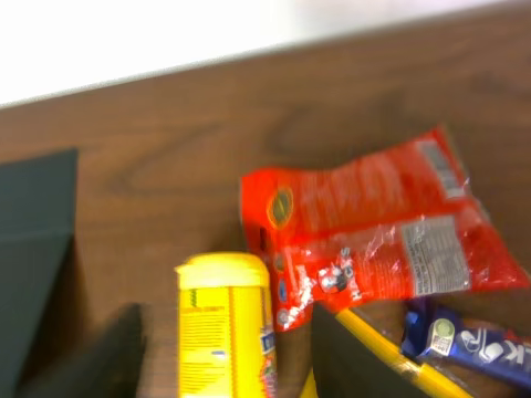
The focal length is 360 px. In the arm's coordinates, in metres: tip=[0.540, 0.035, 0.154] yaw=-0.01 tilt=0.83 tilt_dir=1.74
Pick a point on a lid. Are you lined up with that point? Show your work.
Lid: at (214, 270)
Spot straight below the gripper: (261, 336)
Error right in the picture ≈ -0.025 m
Error up in the picture ≈ 0.036 m
Picture right, in the arm's axes = (cos(yaw), sin(yaw)) = (cos(-0.01), sin(-0.01)) = (1.000, -0.010)
Picture up, in the arm's axes = (-sin(yaw), cos(yaw)) = (0.010, 1.000)
Move = error right * picture right + error up * picture up = -0.025 * (1.000, -0.010) + 0.036 * (0.010, 1.000) = (-0.025, 0.036) m
Goal = tip + move = (0.540, 0.035) + (-0.025, 0.036) = (0.515, 0.071) m
Length of the move = sqrt((-0.025)^2 + 0.036^2) = 0.044 m
Lined up (within 0.02 m)? 0.044 >= 0.02, so no
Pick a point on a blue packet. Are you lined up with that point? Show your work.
Blue packet: at (526, 360)
Spot straight below the gripper: (261, 336)
Error right in the picture ≈ 0.141 m
Error up in the picture ≈ -0.013 m
Picture right, in the arm's axes = (cos(yaw), sin(yaw)) = (cos(-0.01), sin(-0.01)) = (1.000, -0.010)
Picture up, in the arm's axes = (-sin(yaw), cos(yaw)) = (0.010, 1.000)
Move = error right * picture right + error up * picture up = 0.141 * (1.000, -0.010) + (-0.013) * (0.010, 1.000) = (0.141, -0.014) m
Goal = tip + move = (0.540, 0.035) + (0.141, -0.014) = (0.681, 0.021) m
Length of the move = sqrt(0.141^2 + (-0.014)^2) = 0.142 m
Lined up (within 0.02 m)? 0.142 >= 0.02, so no
